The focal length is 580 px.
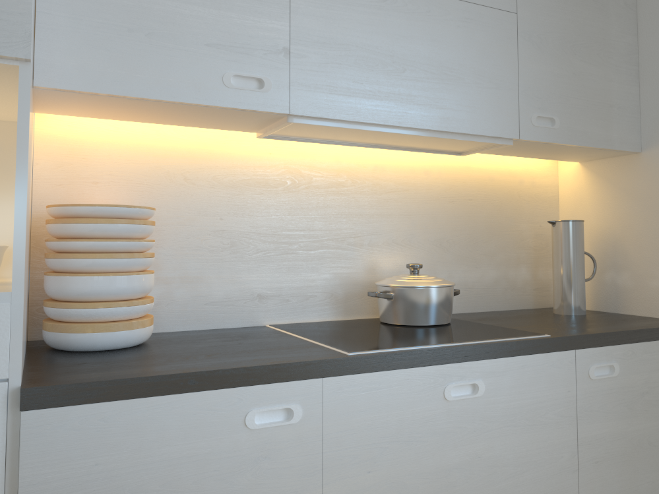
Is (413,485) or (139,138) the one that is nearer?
(413,485)

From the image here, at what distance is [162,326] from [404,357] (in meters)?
0.75

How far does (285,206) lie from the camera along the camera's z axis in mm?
1926

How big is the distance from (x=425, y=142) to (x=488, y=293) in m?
0.75

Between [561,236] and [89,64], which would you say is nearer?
[89,64]

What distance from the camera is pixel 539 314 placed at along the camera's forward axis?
86.2 inches

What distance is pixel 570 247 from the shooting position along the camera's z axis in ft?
7.14

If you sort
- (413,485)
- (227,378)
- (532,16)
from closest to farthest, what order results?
(227,378), (413,485), (532,16)

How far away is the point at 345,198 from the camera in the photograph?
6.64 feet

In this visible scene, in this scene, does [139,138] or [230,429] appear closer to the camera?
[230,429]

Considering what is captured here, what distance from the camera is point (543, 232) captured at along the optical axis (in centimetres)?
244

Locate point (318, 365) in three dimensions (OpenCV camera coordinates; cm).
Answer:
(-2, 27, 133)

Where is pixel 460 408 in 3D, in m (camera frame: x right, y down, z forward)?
(0.33, 0.41, 1.50)

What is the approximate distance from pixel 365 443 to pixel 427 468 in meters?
0.19

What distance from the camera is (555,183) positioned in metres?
2.47

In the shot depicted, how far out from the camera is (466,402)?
59.6 inches

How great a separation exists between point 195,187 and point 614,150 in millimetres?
1484

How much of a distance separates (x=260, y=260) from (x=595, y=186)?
1381 mm

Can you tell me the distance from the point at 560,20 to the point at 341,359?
1.42 meters

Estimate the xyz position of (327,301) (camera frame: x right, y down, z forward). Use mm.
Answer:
(-7, 182, 1994)

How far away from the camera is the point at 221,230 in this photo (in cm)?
183

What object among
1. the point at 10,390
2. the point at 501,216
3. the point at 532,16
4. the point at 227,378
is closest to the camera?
the point at 10,390

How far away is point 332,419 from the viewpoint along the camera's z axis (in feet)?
4.40
